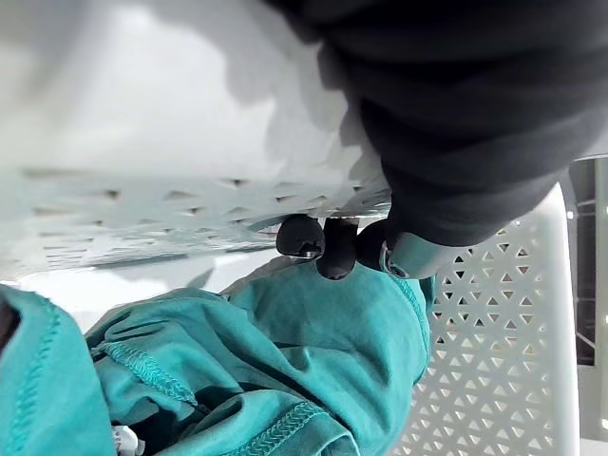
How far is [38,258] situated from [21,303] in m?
0.046

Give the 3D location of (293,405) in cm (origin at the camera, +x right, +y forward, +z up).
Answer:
(-0.7, 11.7, -6.9)

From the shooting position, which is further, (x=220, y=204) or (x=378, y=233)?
(x=378, y=233)

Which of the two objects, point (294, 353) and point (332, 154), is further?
point (294, 353)

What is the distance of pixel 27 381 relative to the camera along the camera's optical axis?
7.3 centimetres

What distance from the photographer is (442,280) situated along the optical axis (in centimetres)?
20.5

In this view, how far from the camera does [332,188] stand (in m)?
0.082

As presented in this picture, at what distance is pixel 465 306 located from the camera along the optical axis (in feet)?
0.653

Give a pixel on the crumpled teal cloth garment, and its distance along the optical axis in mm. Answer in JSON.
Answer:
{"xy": [284, 361], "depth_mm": 130}

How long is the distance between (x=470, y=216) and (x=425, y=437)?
22.4 cm

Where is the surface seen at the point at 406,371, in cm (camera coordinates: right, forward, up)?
(5.1, 15.3, -7.2)

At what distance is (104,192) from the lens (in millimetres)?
57

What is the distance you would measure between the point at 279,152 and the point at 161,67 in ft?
0.084

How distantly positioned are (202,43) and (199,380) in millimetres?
115

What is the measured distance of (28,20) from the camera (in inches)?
1.17

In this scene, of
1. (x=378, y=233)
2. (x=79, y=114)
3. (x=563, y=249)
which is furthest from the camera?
(x=563, y=249)

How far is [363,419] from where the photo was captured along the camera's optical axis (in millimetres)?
131

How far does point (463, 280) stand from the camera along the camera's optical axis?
7.82 inches
